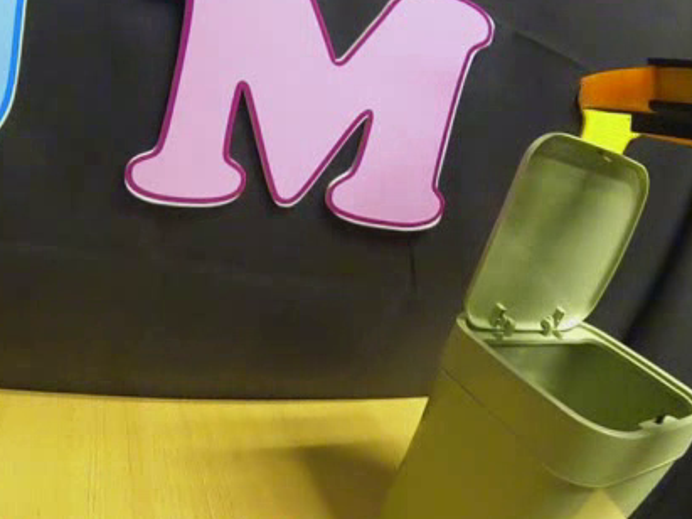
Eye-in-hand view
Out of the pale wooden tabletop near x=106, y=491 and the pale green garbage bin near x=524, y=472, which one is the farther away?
The pale wooden tabletop.

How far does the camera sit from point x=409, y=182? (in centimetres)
58.9 centimetres.

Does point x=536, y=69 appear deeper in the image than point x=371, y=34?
Yep.

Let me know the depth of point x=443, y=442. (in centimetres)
43.8 centimetres.

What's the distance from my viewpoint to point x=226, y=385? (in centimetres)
63.1 centimetres.

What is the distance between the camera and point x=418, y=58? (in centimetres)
53.4 centimetres.

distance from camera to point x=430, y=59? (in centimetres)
54.1 centimetres.

